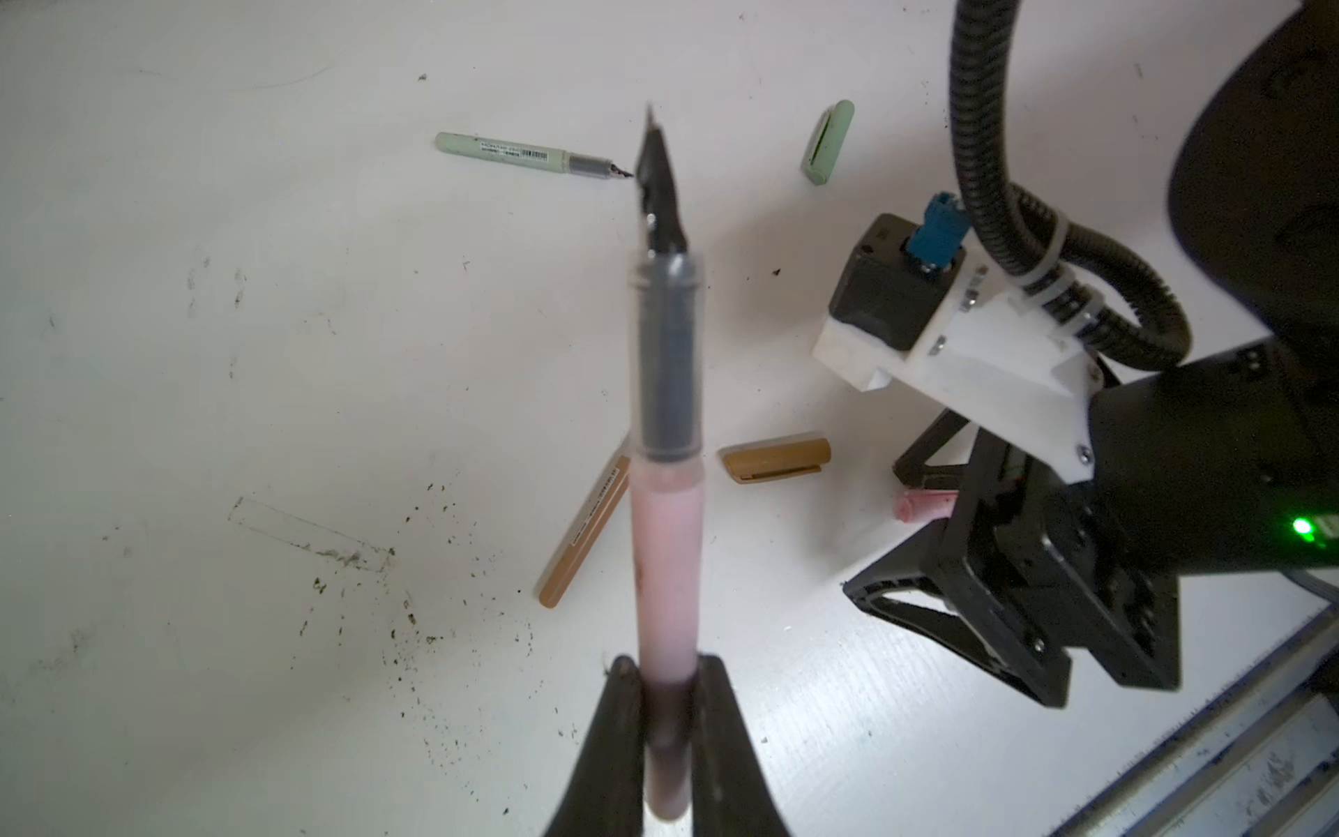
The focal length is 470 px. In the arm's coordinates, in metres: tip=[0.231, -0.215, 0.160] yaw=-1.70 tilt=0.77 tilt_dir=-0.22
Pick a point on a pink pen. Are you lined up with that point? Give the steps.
Pink pen: pixel (664, 522)
Spot straight below the gripper: (669, 681)
Offset right in the image ≈ -0.003 m
Offset up in the image ≈ 0.027 m
Image right, in the arm's axes = (cos(yaw), sin(yaw)) = (cos(-1.70), sin(-1.70)) = (-0.129, -0.992)
Image up, in the arm's axes = (-sin(yaw), cos(yaw)) = (0.992, -0.129)
Move = offset right × image right + offset up × image up = -0.003 × (-0.129, -0.992) + 0.027 × (0.992, -0.129) = (0.027, -0.001) m
Goal = tip + move = (0.231, -0.215) + (0.027, -0.001) = (0.258, -0.216) m
Length of the move = √(0.027² + (-0.001)²) = 0.027 m
Lined up (within 0.02 m)? 0.027 ≥ 0.02, so no
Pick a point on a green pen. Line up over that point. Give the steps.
Green pen: pixel (522, 152)
Spot straight below the gripper: (669, 681)
Offset right in the image ≈ -0.078 m
Offset up in the image ≈ 0.251 m
Image right, in the arm's axes = (cos(yaw), sin(yaw)) = (cos(-1.70), sin(-1.70)) = (-0.129, -0.992)
Image up, in the arm's axes = (-sin(yaw), cos(yaw)) = (0.992, -0.129)
Move = offset right × image right + offset up × image up = -0.078 × (-0.129, -0.992) + 0.251 × (0.992, -0.129) = (0.259, 0.045) m
Goal = tip + move = (0.231, -0.215) + (0.259, 0.045) = (0.490, -0.170) m
Length of the move = √(0.259² + 0.045²) = 0.263 m
Already lined up (within 0.02 m)? 0.263 ≥ 0.02, so no
